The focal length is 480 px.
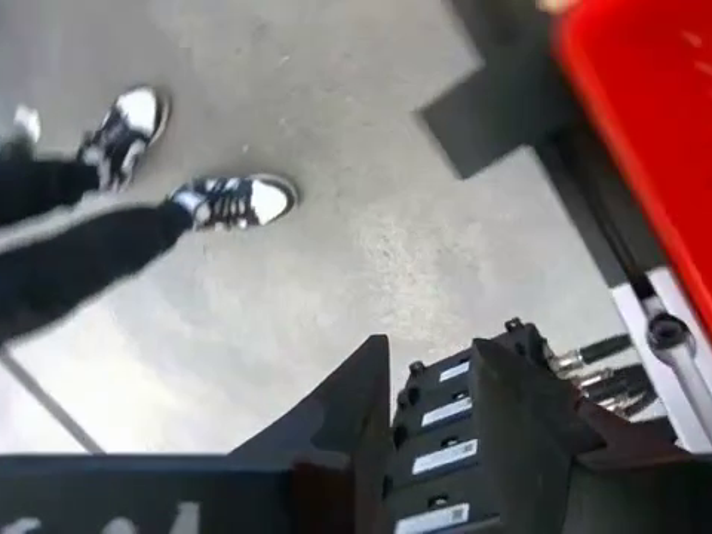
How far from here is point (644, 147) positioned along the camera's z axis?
3.77 inches

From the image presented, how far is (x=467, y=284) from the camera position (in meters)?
1.051

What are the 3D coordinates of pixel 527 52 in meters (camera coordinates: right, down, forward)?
(0.044, -0.055, 0.120)

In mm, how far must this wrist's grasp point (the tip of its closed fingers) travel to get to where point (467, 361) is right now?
275

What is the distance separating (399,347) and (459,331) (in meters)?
0.157

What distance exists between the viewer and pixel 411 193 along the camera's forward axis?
1.003 m

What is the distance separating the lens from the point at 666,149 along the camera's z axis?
96mm

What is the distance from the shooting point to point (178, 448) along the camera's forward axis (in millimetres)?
1595

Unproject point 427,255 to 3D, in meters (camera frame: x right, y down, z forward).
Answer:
(0.159, -0.024, 1.050)

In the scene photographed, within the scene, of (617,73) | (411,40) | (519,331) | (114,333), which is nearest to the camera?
(617,73)

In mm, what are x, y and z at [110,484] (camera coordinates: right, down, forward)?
(-18, 16, 36)

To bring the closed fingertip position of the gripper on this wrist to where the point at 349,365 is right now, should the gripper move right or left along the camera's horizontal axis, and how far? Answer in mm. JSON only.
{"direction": "left", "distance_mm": 19}

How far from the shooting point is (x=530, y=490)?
0.238 feet

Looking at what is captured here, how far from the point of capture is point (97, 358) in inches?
59.82

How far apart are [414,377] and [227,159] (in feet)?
2.758

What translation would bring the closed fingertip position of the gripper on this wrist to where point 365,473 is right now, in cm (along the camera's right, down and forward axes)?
(-1.7, 1.0, -4.0)

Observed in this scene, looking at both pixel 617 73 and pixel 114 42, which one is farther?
pixel 114 42

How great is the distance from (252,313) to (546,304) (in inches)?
28.42

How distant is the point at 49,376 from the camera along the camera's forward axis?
162.7 cm

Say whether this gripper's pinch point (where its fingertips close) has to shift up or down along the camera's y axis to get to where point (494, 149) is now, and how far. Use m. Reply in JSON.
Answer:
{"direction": "up", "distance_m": 0.052}

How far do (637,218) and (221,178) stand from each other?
1.060m

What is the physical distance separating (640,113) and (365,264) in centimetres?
101.4

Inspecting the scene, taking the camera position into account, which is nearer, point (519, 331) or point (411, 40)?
point (519, 331)

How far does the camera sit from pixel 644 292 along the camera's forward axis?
141mm

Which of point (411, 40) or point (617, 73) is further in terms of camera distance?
point (411, 40)

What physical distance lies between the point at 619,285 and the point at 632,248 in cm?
1.2

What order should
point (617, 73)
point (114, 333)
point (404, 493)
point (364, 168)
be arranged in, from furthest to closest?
point (114, 333) → point (364, 168) → point (404, 493) → point (617, 73)
